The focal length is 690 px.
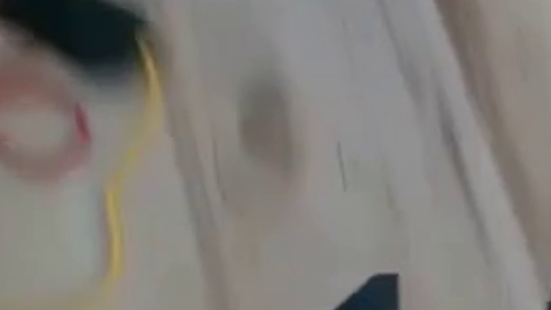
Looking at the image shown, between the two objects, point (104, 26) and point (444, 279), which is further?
point (104, 26)

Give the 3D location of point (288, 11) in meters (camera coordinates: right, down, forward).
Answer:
(0.005, -0.049, 0.240)

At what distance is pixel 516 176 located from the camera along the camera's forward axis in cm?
20.2

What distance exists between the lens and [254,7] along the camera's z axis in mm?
244

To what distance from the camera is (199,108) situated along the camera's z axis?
0.233 m

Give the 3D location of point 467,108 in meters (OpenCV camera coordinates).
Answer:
(0.062, -0.015, 0.214)

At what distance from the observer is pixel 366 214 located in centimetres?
20.8

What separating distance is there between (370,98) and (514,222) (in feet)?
0.201

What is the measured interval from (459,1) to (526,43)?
0.091ft

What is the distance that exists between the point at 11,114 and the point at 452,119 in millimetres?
144

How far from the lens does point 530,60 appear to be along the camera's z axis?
21.5cm

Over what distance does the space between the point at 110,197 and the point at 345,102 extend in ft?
0.259

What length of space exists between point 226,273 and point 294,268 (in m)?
0.020

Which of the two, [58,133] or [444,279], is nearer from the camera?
[444,279]

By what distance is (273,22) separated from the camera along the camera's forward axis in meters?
0.240

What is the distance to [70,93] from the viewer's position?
0.245m

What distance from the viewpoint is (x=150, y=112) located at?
0.775 feet

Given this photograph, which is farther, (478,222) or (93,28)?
(93,28)

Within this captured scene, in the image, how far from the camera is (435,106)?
21.6 centimetres

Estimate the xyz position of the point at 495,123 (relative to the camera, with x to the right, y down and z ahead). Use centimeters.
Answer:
(7.0, -1.0, 21.0)

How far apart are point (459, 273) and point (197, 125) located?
0.096 metres
